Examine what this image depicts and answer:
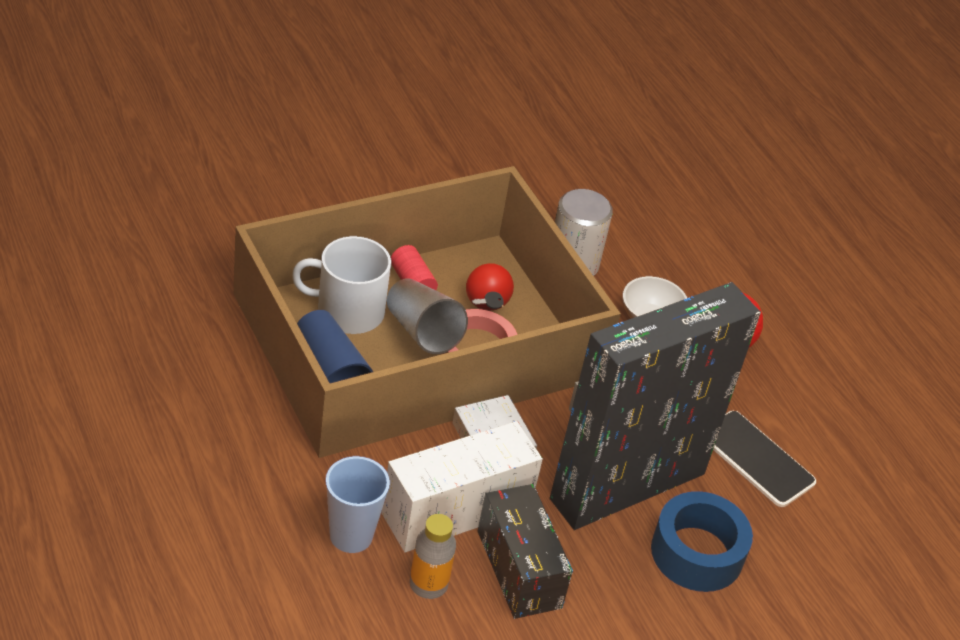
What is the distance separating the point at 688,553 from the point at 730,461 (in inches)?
8.01

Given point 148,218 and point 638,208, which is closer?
point 148,218

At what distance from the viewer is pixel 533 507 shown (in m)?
1.91

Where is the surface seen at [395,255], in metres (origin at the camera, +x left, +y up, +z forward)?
(0.114, 0.087, 2.237)

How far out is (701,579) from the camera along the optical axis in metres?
1.93

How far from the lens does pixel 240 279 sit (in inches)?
84.54

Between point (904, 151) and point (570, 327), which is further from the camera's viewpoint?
point (904, 151)

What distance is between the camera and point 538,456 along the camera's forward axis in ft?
6.35

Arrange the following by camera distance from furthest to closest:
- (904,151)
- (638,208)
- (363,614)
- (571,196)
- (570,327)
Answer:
(904,151), (638,208), (571,196), (570,327), (363,614)

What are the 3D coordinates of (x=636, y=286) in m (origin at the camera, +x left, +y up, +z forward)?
(-0.214, 0.046, 2.269)

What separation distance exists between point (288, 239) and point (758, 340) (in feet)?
2.13

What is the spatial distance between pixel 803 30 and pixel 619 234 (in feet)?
2.19

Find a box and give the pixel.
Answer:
[651, 403]

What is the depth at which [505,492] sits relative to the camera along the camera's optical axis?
1.92m

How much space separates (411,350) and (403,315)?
59 millimetres

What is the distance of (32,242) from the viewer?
2.21 metres

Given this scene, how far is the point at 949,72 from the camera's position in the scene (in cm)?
278.0

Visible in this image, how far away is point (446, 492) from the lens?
74.23 inches
